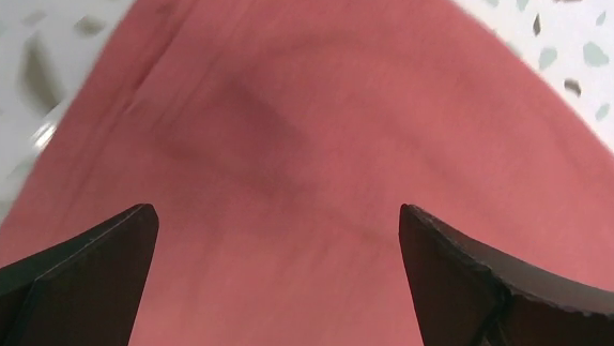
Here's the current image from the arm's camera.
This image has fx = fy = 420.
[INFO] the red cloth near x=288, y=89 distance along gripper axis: 7.5 centimeters
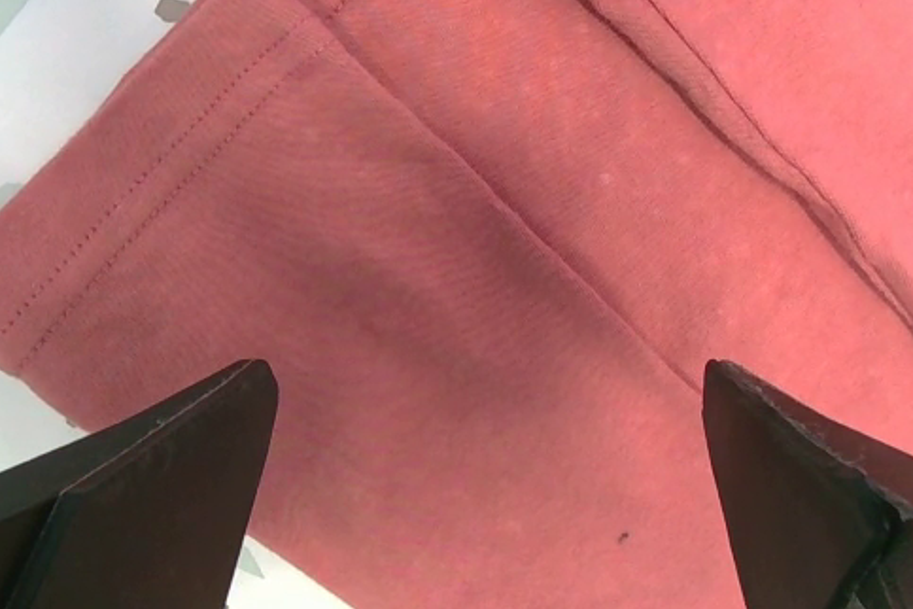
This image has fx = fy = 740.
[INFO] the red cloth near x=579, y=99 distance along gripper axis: 5.7 centimeters
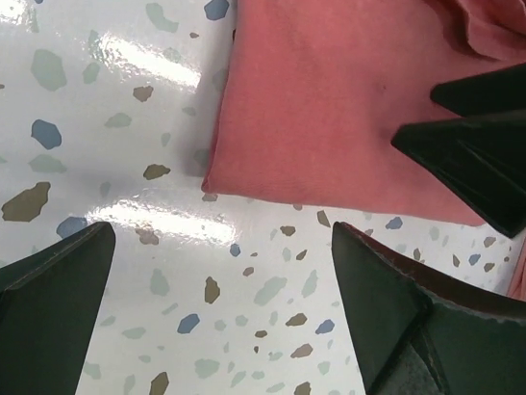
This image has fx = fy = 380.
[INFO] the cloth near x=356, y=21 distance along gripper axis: 15.2 centimeters
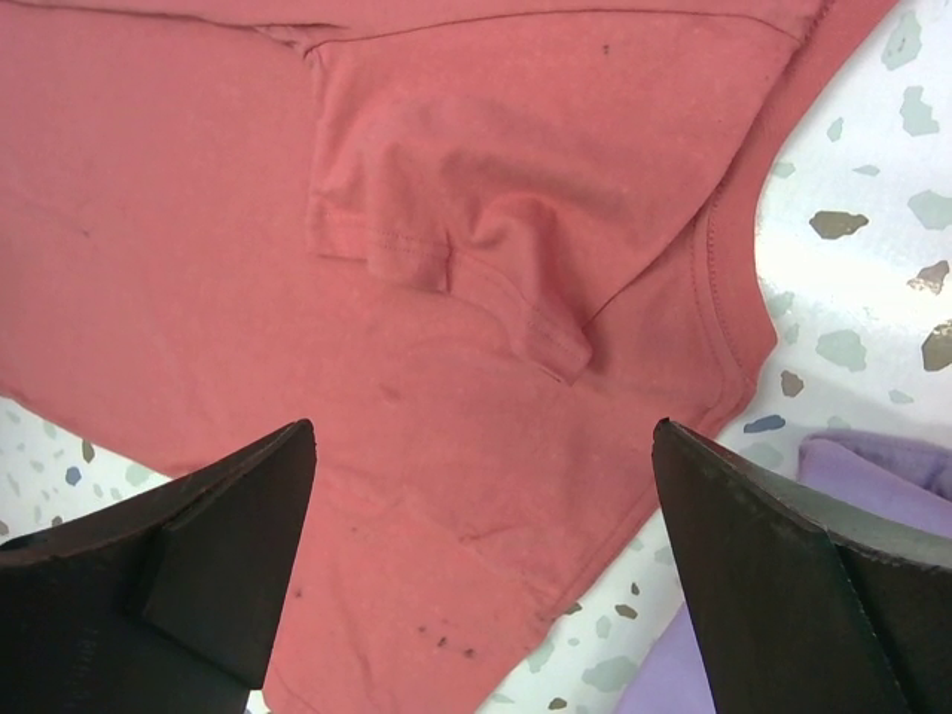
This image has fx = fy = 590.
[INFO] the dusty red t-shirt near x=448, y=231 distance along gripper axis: 14.8 centimeters
